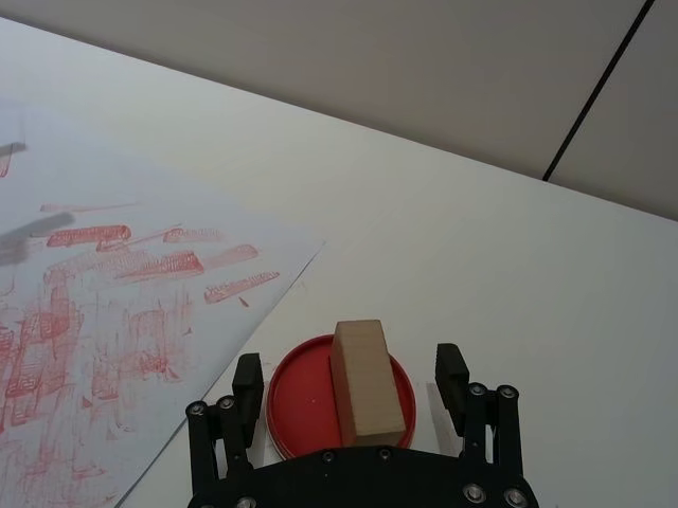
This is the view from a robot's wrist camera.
* **paper pixel:** <107, 316>
* **farther one between point <245, 304> and point <226, 490>:** point <245, 304>
